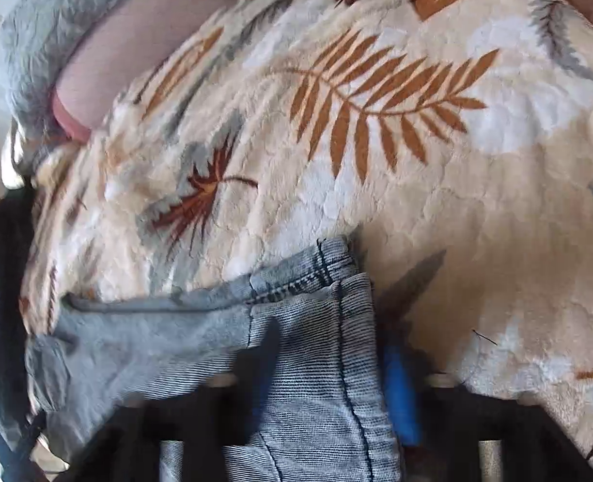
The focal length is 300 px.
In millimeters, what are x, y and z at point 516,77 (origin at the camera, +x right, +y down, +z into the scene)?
(137, -108, 130)

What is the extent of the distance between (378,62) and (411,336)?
0.189 meters

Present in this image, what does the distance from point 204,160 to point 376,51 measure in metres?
0.171

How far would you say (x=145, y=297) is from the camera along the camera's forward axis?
24.3cm

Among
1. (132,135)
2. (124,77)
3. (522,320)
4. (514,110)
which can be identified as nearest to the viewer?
(522,320)

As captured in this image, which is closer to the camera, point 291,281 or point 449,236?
point 449,236

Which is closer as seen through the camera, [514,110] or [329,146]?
[514,110]

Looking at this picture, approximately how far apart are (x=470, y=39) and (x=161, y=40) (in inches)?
21.15

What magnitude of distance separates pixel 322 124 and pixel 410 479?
0.219 meters

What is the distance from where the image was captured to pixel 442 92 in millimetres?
156

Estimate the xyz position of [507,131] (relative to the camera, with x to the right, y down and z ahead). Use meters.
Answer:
(0.116, -0.063, 0.128)

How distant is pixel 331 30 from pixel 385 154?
15.4 centimetres

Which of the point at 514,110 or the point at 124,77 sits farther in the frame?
the point at 124,77

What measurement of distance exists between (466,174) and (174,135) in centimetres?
28.6

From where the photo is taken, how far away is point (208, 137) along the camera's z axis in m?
0.256

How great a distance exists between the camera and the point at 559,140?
109 mm

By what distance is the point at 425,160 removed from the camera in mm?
150

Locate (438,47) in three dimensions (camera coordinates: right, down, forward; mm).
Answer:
(99, -143, 165)

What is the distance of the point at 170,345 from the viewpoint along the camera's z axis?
0.194m

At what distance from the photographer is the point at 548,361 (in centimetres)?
8.8

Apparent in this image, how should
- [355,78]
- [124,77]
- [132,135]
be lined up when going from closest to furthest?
[355,78] → [132,135] → [124,77]

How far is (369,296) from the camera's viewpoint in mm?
125

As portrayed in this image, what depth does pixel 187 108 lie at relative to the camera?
298 millimetres
